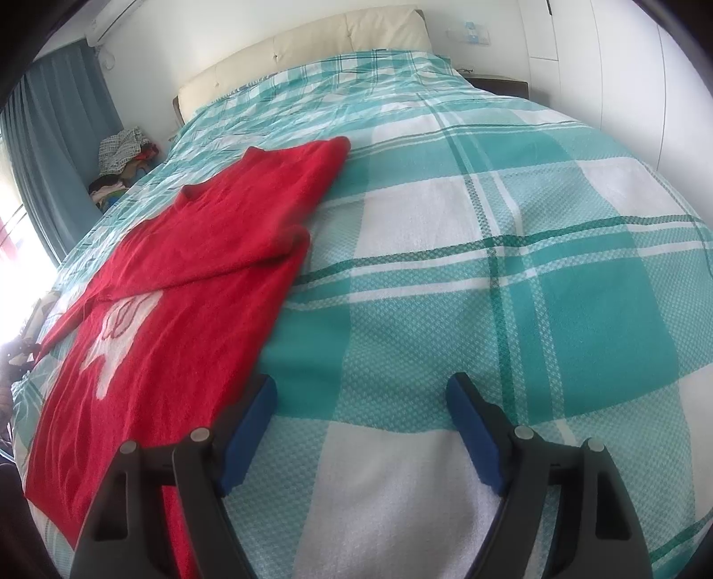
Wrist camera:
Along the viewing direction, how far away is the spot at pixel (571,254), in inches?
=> It's 4.3 inches away.
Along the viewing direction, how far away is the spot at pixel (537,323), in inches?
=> It's 4.1 inches away.
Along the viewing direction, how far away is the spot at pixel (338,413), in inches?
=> It's 3.9 inches away.
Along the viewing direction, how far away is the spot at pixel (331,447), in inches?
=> It's 3.5 inches away.
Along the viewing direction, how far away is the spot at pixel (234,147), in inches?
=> It's 22.3 inches away.
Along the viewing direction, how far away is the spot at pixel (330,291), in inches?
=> It's 6.0 inches away.
